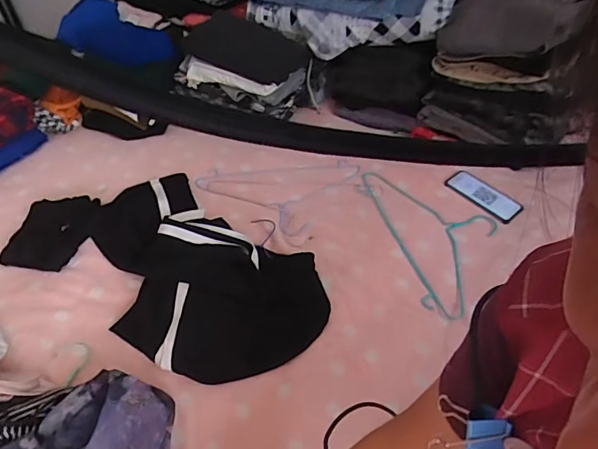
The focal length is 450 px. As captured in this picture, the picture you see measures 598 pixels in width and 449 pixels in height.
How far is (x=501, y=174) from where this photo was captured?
1068 mm

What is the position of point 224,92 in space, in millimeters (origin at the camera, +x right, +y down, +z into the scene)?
(-189, -333, 1144)

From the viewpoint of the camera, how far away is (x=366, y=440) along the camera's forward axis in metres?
0.431

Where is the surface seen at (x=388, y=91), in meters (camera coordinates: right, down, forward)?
(0.232, -0.342, 1.170)

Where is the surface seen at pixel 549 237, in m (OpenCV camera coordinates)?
(0.533, 0.028, 0.966)

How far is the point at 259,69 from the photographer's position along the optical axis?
1.213m

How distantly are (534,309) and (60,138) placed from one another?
1308mm

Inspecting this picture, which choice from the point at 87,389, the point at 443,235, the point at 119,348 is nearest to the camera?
the point at 87,389

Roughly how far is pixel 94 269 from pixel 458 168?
0.839 metres

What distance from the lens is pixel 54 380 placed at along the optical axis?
0.733 meters

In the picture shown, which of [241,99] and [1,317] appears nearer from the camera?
[1,317]

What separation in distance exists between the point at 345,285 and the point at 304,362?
175 mm

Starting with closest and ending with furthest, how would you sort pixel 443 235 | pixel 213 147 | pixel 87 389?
pixel 87 389 < pixel 443 235 < pixel 213 147

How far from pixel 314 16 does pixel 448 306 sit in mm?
742

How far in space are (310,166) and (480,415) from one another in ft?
2.763

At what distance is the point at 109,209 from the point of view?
3.311 feet

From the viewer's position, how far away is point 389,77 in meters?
1.147

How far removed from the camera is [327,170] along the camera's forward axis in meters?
1.085

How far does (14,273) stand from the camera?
90.3 centimetres

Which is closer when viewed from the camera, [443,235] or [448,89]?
[443,235]

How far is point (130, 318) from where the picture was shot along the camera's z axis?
802 mm

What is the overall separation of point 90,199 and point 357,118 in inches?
27.74

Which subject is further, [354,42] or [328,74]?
[328,74]
